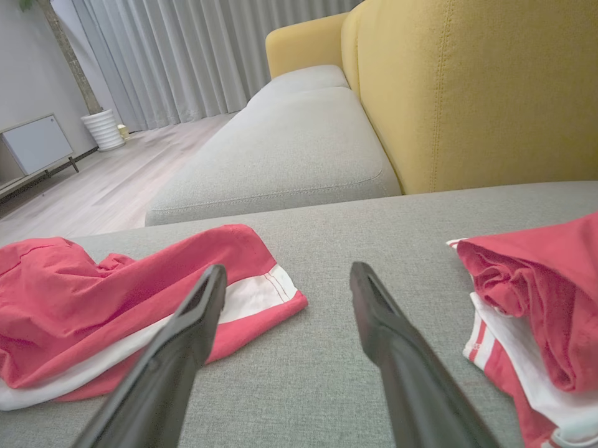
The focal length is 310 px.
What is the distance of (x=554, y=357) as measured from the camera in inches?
6.56

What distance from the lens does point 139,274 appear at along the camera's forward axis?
237 millimetres

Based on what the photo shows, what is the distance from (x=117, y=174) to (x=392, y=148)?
2.252m

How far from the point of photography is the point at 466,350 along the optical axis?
200 millimetres

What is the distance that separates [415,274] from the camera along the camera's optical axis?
0.274 metres

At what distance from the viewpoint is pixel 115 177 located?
2.205 m

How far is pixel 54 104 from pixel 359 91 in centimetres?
297.0

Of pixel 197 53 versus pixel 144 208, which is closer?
pixel 144 208

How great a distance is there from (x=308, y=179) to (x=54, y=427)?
0.517 metres

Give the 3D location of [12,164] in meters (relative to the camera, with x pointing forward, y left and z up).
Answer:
(2.077, 2.047, 0.432)

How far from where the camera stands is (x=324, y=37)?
8.209 ft

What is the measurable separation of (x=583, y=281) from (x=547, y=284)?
0.060ft

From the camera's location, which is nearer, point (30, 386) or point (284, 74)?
point (30, 386)

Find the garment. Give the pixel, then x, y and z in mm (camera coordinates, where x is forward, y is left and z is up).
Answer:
[90,299], at (226, 163, -59)

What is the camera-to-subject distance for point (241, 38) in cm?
337.0

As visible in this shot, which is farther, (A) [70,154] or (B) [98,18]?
(B) [98,18]

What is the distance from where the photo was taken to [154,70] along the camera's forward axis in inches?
138.81

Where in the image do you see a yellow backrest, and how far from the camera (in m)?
[477,93], 0.451 m

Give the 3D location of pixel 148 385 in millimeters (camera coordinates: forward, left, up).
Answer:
(61, 32, -34)
